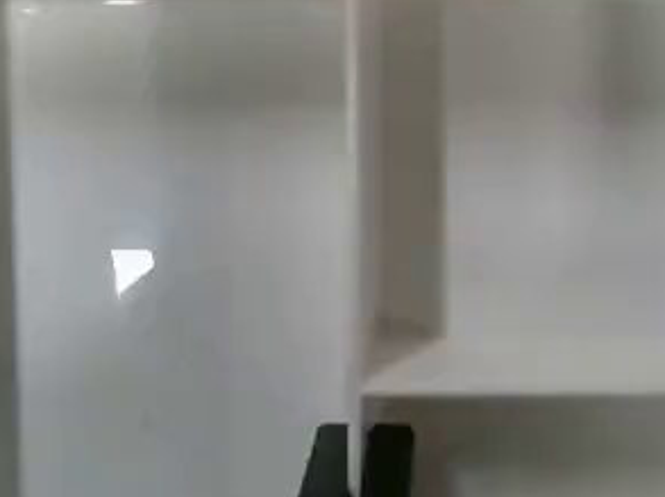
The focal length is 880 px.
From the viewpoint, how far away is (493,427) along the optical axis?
0.551 feet

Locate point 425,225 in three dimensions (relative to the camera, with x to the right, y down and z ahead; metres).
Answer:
(0.018, -0.004, 0.164)

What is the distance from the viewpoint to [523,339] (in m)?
0.17

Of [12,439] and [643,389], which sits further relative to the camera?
[12,439]

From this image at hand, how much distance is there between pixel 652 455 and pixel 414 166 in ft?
0.23

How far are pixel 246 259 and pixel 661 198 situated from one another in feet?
0.26

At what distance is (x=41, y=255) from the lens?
0.17 metres

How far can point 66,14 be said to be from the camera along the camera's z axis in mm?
169

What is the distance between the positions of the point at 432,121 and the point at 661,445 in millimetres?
75

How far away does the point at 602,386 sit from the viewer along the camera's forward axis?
159 millimetres

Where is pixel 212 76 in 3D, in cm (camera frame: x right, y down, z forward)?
(-2.2, -3.3, 16.7)

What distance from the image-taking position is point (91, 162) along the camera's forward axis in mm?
172

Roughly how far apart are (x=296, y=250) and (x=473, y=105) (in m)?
0.04

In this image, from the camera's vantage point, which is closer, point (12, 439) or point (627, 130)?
point (627, 130)

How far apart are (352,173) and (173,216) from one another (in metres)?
0.04

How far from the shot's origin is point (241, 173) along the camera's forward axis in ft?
0.55

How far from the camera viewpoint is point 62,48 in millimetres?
169

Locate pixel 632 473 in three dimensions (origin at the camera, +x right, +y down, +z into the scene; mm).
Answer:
(57, 42, 165)

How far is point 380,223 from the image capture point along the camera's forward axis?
165 mm
